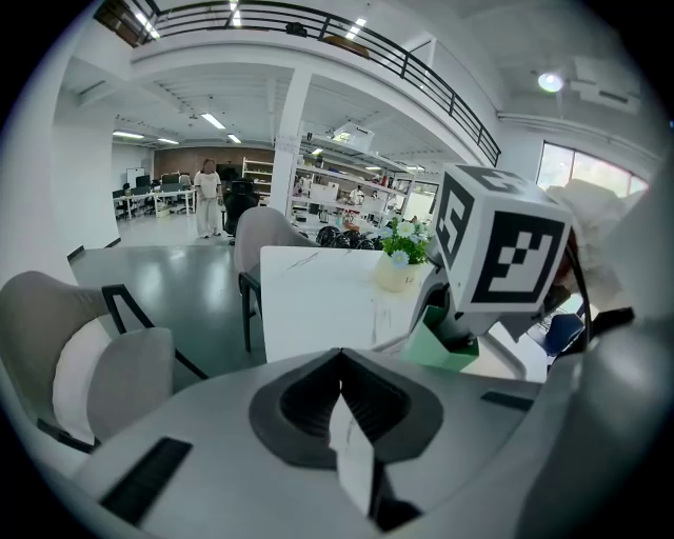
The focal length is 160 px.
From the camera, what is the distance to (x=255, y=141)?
3845 mm

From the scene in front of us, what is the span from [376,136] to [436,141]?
1561mm

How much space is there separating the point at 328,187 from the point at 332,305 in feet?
6.964

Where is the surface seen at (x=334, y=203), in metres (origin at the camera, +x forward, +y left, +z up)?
(2.118, 0.044, 0.929)

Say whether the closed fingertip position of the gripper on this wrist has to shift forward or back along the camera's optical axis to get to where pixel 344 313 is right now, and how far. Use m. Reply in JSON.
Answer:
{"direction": "forward", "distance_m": 0.170}

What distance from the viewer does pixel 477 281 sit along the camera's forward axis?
0.217ft

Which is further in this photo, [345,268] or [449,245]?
[345,268]

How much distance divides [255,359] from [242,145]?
19.176 ft

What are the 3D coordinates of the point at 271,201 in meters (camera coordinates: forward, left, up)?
(1.797, 0.819, 0.852)

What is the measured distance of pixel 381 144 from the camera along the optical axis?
11.808ft

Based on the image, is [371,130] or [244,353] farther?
[371,130]

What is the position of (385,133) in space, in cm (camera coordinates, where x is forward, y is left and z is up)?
(279.3, -106.7, 303.3)

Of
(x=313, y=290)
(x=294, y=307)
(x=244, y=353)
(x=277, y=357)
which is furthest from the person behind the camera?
(x=244, y=353)

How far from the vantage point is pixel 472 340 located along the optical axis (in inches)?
4.46

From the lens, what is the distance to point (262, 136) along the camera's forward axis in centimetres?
377.9

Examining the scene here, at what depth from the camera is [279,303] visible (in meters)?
0.260

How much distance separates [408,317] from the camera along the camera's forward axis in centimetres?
30.6

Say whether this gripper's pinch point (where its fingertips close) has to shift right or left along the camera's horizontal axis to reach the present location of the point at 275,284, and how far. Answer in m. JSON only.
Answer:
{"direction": "left", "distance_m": 0.130}

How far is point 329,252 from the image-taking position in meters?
0.520

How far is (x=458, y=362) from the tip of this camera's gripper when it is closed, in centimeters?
9.5

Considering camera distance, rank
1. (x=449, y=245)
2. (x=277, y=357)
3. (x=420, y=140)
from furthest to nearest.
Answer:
(x=420, y=140) → (x=277, y=357) → (x=449, y=245)

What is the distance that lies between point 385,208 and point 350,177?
81.5 cm

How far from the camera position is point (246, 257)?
599 mm

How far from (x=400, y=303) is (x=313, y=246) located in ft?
2.023

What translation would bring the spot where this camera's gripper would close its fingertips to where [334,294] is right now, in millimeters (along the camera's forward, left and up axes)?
(213, 14, 4)

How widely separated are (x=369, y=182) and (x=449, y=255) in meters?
2.465

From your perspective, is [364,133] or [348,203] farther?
[348,203]
